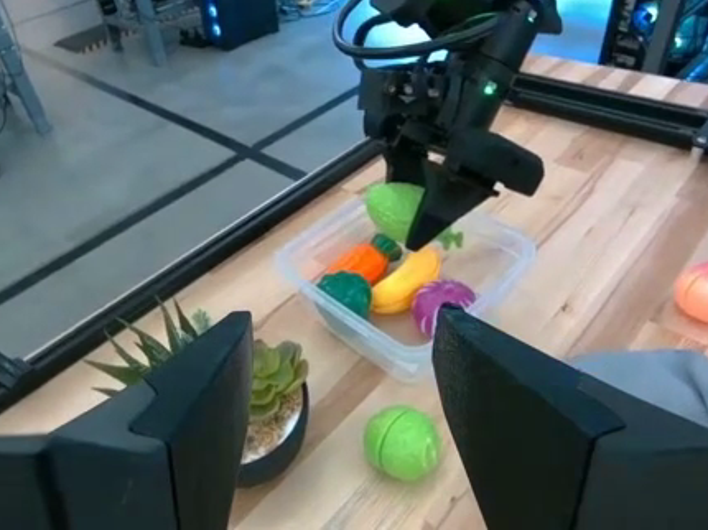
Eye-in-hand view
Q: Taking the grey cloth at (670, 379) as the starting point, is the yellow banana up or down in the frame?
A: up
Q: Please indicate whether the yellow banana is to the right or left of the gripper jaws in the image.
A: right
Q: To end up at the grey cloth at (670, 379), should the yellow banana be nudged left or right?
A: right
